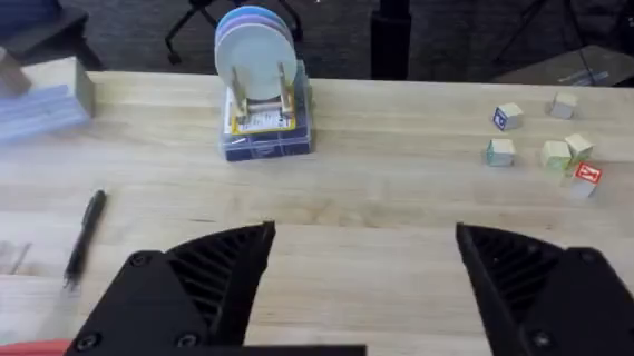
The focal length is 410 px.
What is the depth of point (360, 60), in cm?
225.3
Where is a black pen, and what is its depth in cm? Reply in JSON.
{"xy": [75, 267], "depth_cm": 49.6}
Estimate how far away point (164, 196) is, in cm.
57.1
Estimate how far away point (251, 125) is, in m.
0.604
